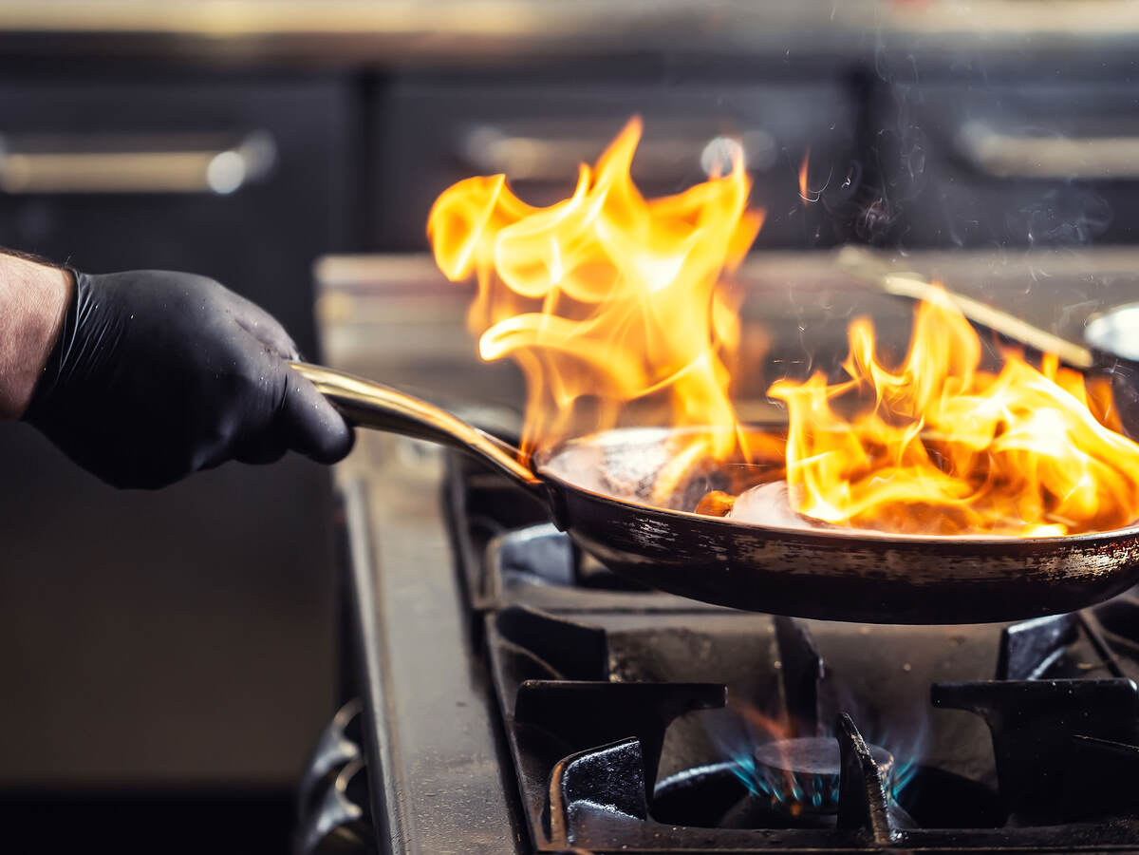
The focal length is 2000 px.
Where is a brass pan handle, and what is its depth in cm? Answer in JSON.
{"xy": [414, 420], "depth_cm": 112.1}
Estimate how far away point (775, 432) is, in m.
1.236
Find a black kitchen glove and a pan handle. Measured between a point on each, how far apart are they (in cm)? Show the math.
Black kitchen glove: at (177, 382), depth ~ 110.5 cm
Pan handle: at (963, 303), depth ~ 133.0 cm
Offset in the image plane ~ 48.2 cm
Depth offset = 133.0 - 110.5 = 22.5 cm
Straight-line distance = sqrt(offset in the image plane**2 + depth offset**2) = sqrt(48.2**2 + 22.5**2) = 53.2 cm
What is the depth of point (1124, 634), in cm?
115.1
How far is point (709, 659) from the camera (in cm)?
113.7
